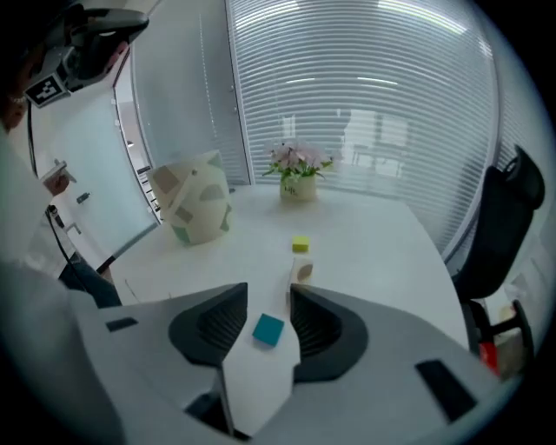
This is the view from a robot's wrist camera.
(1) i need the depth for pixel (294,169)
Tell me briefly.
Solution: About 345mm.
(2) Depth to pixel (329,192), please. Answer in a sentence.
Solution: I'd say 456mm.
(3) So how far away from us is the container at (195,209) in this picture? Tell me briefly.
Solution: Looks like 241mm.
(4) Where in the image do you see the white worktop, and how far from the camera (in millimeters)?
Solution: (374,235), 251mm
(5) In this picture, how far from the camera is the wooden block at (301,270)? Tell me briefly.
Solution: 184mm, roughly.
